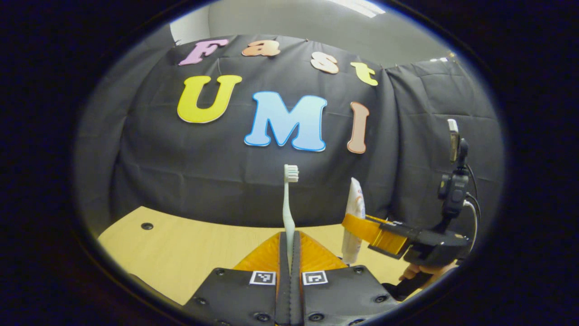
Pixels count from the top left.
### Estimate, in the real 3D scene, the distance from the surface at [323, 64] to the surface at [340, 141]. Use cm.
approx. 64.5 cm

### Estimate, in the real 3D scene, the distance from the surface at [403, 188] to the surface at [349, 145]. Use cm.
approx. 54.4 cm

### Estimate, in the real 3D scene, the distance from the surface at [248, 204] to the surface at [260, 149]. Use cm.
approx. 31.4 cm

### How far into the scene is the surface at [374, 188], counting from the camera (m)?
approx. 0.828 m

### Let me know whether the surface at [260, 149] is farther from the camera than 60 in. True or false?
false

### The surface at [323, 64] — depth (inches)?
approx. 29.4 in

